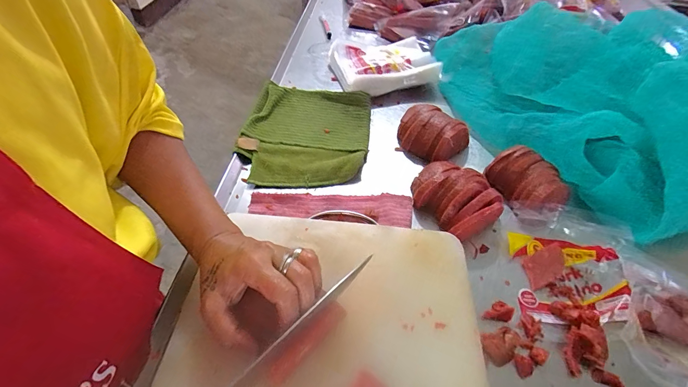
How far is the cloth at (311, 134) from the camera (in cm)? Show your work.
Edge pixels: (237, 138), (369, 137)
Actual size: about 21.2 cm
Size in the image = sqrt((369 - 237)^2 + (138 - 137)^2) = 132 px
Focal length: about 330 px
Distance = focal length * actual size / size in the image = 330 * 21.2 / 132 = 53.0 cm
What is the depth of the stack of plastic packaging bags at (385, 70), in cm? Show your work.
Edge pixels: (331, 69), (442, 65)
Actual size: about 22.5 cm
Size in the image = sqrt((442 - 331)^2 + (69 - 65)^2) = 111 px
Distance = focal length * actual size / size in the image = 330 * 22.5 / 111 = 66.9 cm
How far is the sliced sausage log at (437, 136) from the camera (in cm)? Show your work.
Edge pixels: (396, 135), (469, 135)
Actual size: about 11.9 cm
Size in the image = 469 - 396 = 73 px
Distance = focal length * actual size / size in the image = 330 * 11.9 / 73 = 53.8 cm
